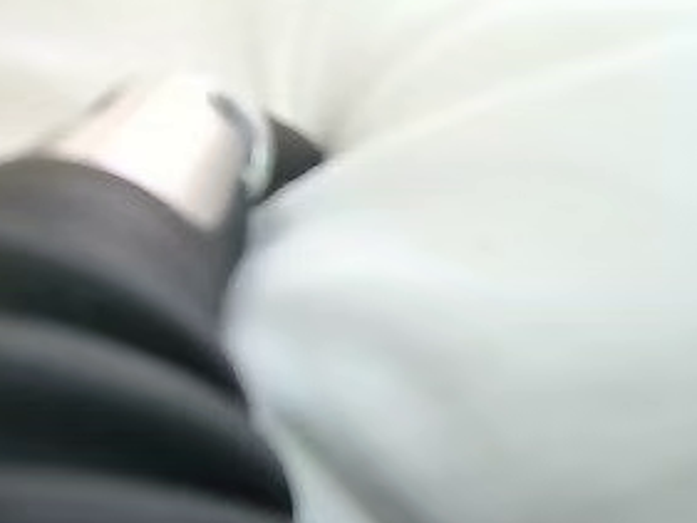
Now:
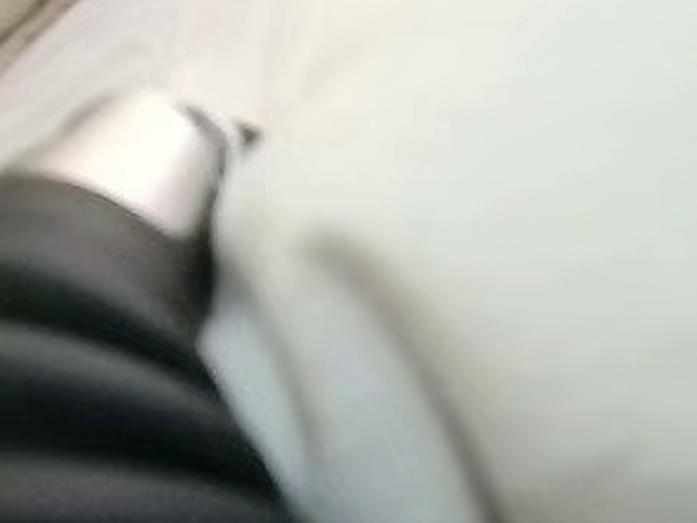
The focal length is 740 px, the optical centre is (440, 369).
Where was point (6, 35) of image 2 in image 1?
out of view
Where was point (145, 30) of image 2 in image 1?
out of view
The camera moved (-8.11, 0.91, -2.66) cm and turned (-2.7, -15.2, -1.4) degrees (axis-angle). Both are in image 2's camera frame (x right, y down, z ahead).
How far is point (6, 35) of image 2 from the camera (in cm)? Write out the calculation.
In image 1: out of view, so can't triangulate
Estimated depth ≈ 68.0 cm
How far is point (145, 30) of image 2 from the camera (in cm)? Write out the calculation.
In image 1: out of view, so can't triangulate
Estimated depth ≈ 66.0 cm
